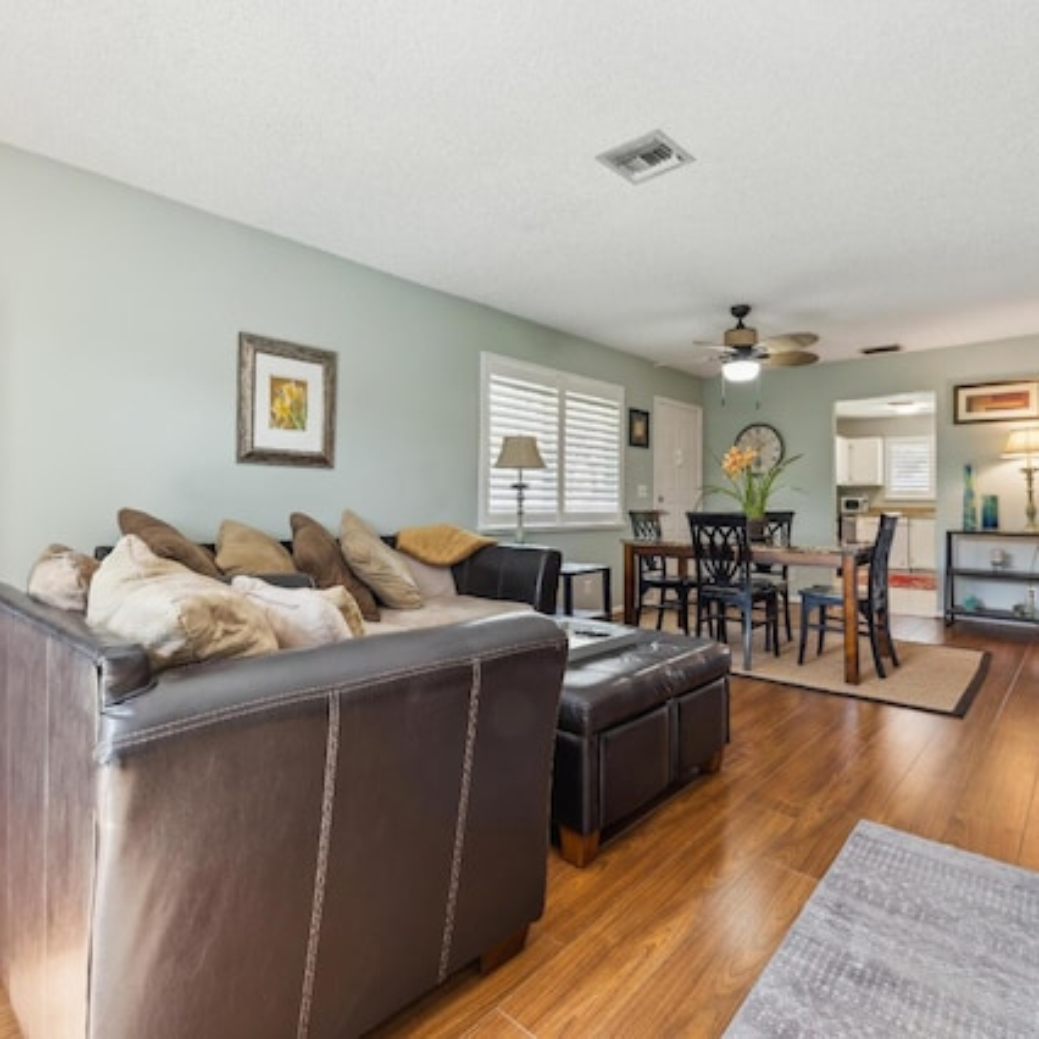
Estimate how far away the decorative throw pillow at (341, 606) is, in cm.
138.2
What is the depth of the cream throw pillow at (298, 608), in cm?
131.0
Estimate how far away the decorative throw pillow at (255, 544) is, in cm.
304.9
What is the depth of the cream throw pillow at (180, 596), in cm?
105.9
